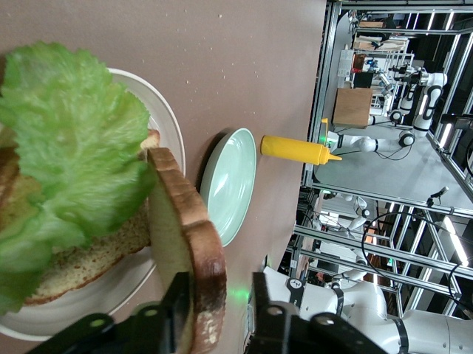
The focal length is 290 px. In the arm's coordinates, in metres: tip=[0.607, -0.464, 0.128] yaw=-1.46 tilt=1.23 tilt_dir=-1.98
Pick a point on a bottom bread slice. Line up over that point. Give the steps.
Bottom bread slice: pixel (73, 257)
Spot straight below the gripper: (220, 288)
Error right in the image ≈ -0.004 m
Error up in the image ≈ -0.017 m (as if seen from straight overhead; perspective puts the point's pixel above the landing spot)
Image right, in the arm's axes = (cos(yaw), sin(yaw)) = (cos(-1.46), sin(-1.46)) = (0.111, -0.994)
Image up, in the arm's axes = (-sin(yaw), cos(yaw)) = (0.994, 0.111)
Move = error right · image right + error up · image up = -0.004 · (0.111, -0.994) + (-0.017) · (0.994, 0.111) = (-0.017, 0.002) m
New position = tip + move = (0.607, -0.464) + (-0.017, 0.002) = (0.590, -0.462) m
Distance to move = √((-0.017)² + 0.002²) = 0.017 m
Lined up before the move (within 0.02 m)? 0.017 < 0.02, so yes
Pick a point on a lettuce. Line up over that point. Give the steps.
Lettuce: pixel (70, 162)
Spot straight below the gripper: (220, 288)
Error right in the image ≈ 0.011 m (as if seen from straight overhead; perspective puts the point's pixel left of the landing spot)
Error up in the image ≈ 0.058 m
Image right, in the arm's axes = (cos(yaw), sin(yaw)) = (cos(-1.46), sin(-1.46)) = (0.111, -0.994)
Image up, in the arm's axes = (-sin(yaw), cos(yaw)) = (0.994, 0.111)
Move = error right · image right + error up · image up = 0.011 · (0.111, -0.994) + 0.058 · (0.994, 0.111) = (0.059, -0.004) m
New position = tip + move = (0.607, -0.464) + (0.059, -0.004) = (0.666, -0.468) m
Distance to move = √(0.059² + (-0.004)²) = 0.059 m
Lined up before the move (within 0.02 m)? 0.059 ≥ 0.02, so no
